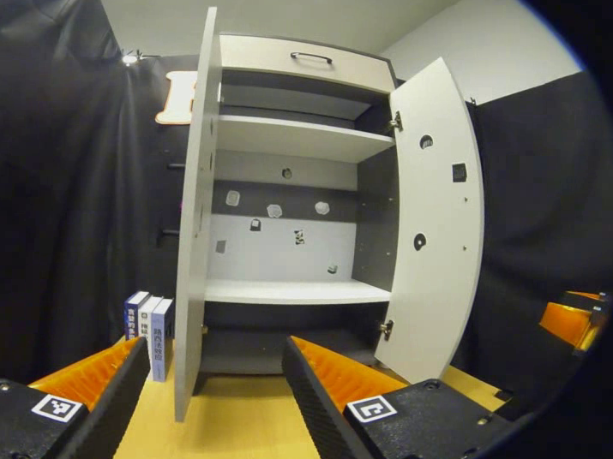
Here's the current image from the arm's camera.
How far back from the lens is point (447, 248)?
Options: 777 millimeters | 506 millimeters
506 millimeters
Point (325, 286) vs point (333, 415): is the first one nearer the camera?
Options: Yes | No
No
How far off is point (101, 394) from whoever took this picture?
Options: 123 millimeters | 67 millimeters
67 millimeters
Can you estimate how far point (154, 86) is from point (333, 415)?
Options: 1999 millimeters | 1278 millimeters
1278 millimeters
Point (447, 248) is how far from point (165, 17)?
Options: 3795 millimeters | 690 millimeters | 2150 millimeters | 1219 millimeters
2150 millimeters
